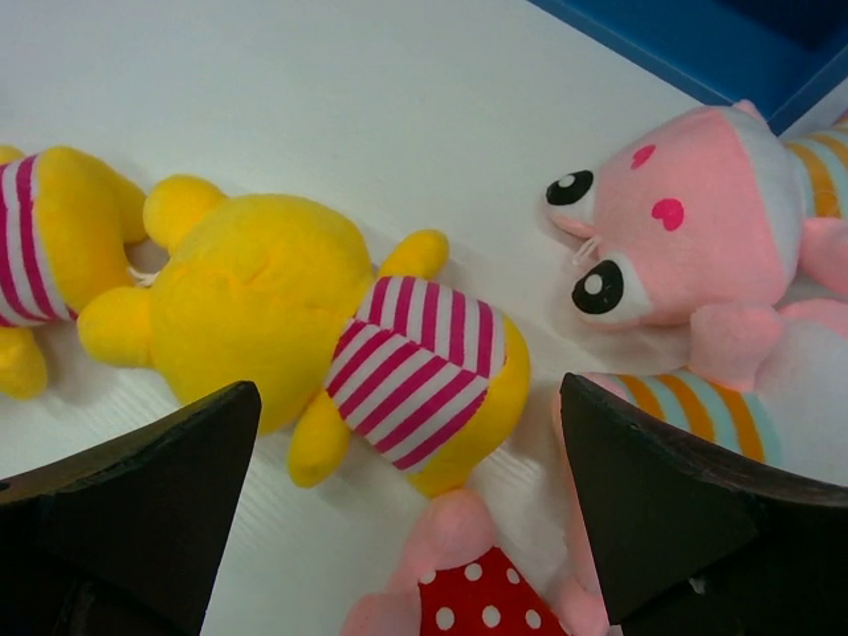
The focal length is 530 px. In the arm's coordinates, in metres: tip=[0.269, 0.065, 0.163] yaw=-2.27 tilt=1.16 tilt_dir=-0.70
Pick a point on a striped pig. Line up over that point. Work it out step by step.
Striped pig: pixel (758, 391)
Where the gripper would land: (413, 415)
Gap right in the picture ≈ 0.145 m
Gap up in the picture ≈ 0.009 m
Picture right, in the arm's axes = (cos(yaw), sin(yaw)) = (cos(-2.27), sin(-2.27)) = (-0.644, -0.765)
Picture up, in the arm's axes = (-sin(yaw), cos(yaw)) = (0.765, -0.644)
Move = gap right · picture right + gap up · picture up = 0.145 · (-0.644, -0.765) + 0.009 · (0.765, -0.644) = (-0.086, -0.117) m
Goal = tip + move = (0.269, 0.065) + (-0.086, -0.117) = (0.183, -0.052) m
Distance to move = √((-0.086)² + (-0.117)²) = 0.145 m
Lined up to begin with (within 0.02 m)? 0.145 ≥ 0.02, so no
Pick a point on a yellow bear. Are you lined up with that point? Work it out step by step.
Yellow bear: pixel (269, 297)
Where the gripper would land: (413, 415)
Gap right in the picture ≈ -0.060 m
Gap up in the picture ≈ 0.048 m
Picture right, in the arm's axes = (cos(yaw), sin(yaw)) = (cos(-2.27), sin(-2.27)) = (-0.644, -0.765)
Picture up, in the arm's axes = (-sin(yaw), cos(yaw)) = (0.765, -0.644)
Move = gap right · picture right + gap up · picture up = -0.060 · (-0.644, -0.765) + 0.048 · (0.765, -0.644) = (0.075, 0.015) m
Goal = tip + move = (0.269, 0.065) + (0.075, 0.015) = (0.344, 0.080) m
Distance to move = √(0.075² + 0.015²) = 0.076 m
Lined up (within 0.02 m)? 0.076 ≥ 0.02, so no
